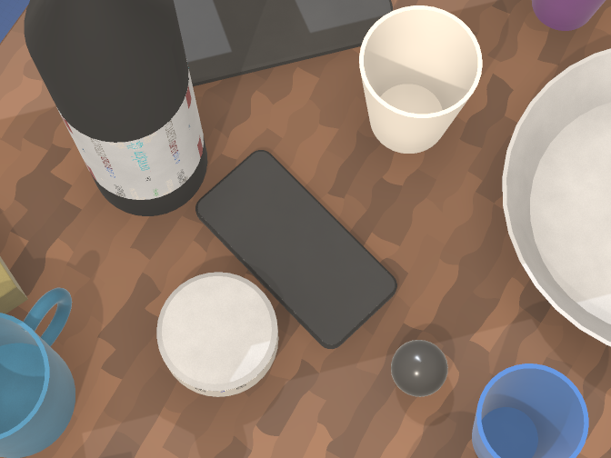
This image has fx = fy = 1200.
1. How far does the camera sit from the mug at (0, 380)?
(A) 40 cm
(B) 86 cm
B
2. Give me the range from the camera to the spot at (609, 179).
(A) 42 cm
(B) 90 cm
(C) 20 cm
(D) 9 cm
B
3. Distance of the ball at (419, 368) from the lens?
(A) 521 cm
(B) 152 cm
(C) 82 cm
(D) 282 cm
C
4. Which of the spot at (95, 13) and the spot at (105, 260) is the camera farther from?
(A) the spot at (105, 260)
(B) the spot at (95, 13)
A
